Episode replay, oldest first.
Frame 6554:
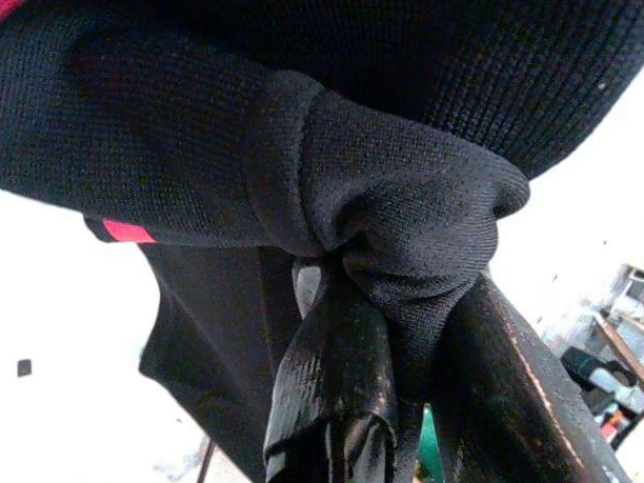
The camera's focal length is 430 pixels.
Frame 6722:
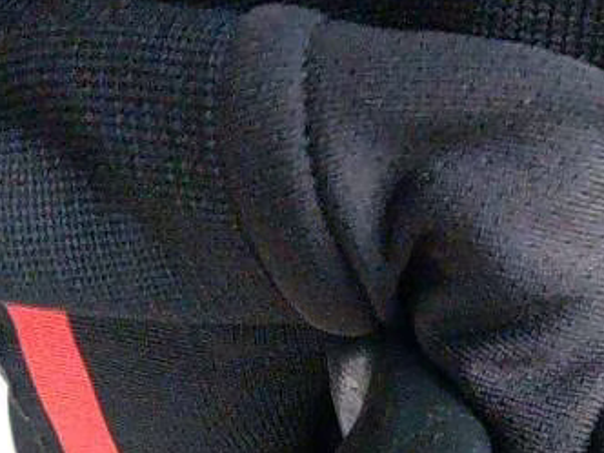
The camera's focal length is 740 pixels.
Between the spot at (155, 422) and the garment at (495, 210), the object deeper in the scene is the spot at (155, 422).
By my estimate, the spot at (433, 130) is six centimetres from the camera.
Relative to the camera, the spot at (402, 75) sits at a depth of six centimetres.
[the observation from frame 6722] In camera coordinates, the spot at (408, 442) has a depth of six centimetres.
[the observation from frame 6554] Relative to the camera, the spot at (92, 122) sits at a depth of seven centimetres.
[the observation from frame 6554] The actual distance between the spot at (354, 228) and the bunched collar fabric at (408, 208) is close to one centimetre.
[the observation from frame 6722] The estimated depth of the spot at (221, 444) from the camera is twelve centimetres.
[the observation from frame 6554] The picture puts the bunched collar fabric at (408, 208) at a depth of six centimetres.
